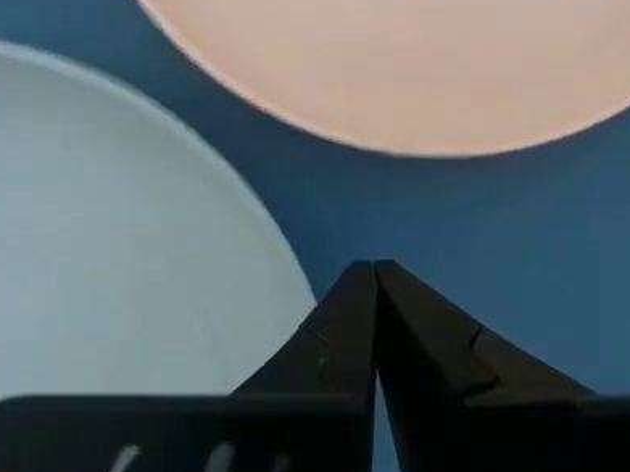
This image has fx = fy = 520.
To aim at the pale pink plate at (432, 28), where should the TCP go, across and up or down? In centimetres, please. Correction is 2.1 centimeters to the right and 5.0 centimeters up.
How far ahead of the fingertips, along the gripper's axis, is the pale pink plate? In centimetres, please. It's 5.4 centimeters.
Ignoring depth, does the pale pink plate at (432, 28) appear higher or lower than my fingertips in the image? In the image, the pale pink plate at (432, 28) appears higher than the fingertips.
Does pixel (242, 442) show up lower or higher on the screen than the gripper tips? Pixel (242, 442) is lower in the picture.
